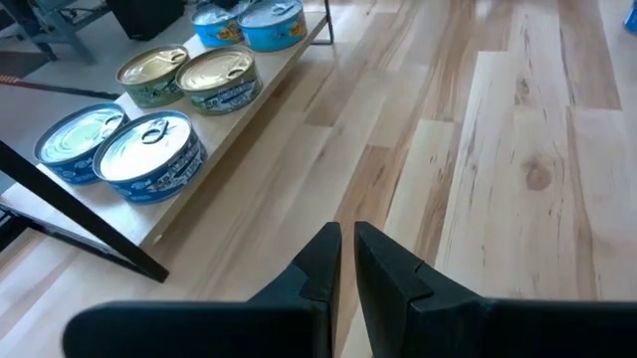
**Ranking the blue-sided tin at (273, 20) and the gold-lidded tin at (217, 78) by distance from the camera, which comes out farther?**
the blue-sided tin

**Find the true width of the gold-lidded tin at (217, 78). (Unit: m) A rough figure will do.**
0.08m

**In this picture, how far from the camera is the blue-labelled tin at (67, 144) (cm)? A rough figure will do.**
30cm

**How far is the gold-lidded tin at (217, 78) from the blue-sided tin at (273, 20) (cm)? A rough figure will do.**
12cm

